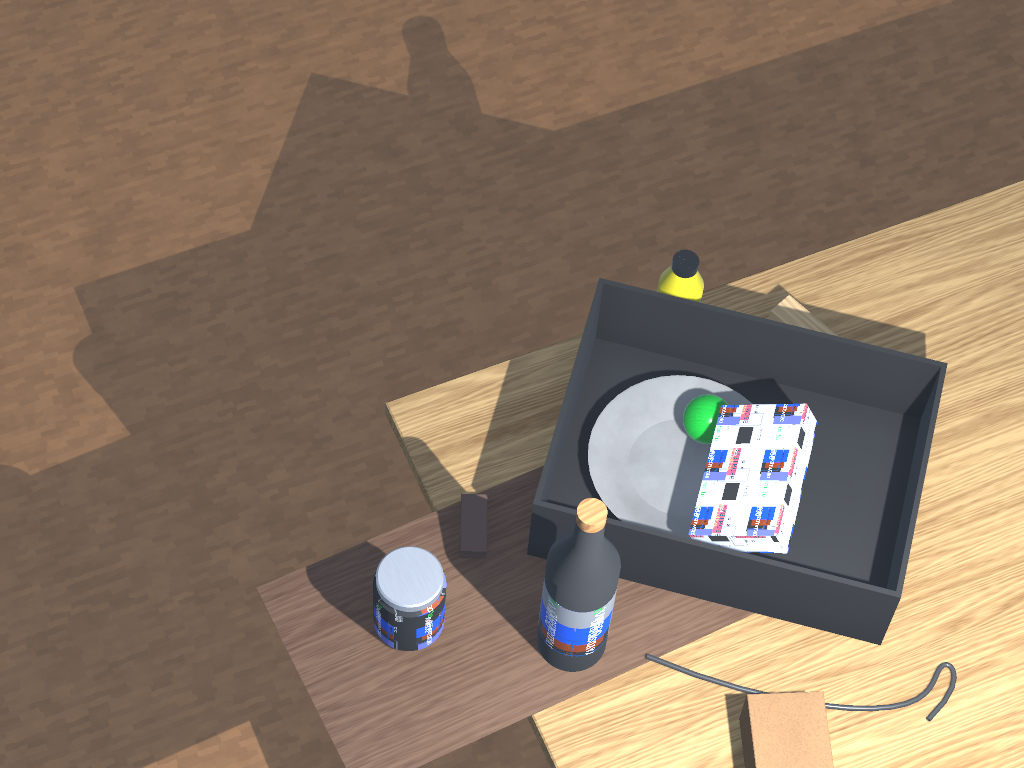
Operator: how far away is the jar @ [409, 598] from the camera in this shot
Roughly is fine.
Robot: 2.5 m
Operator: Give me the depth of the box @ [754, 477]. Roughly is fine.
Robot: 2.6 m
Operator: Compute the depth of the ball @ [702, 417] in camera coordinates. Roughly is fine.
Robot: 2.7 m
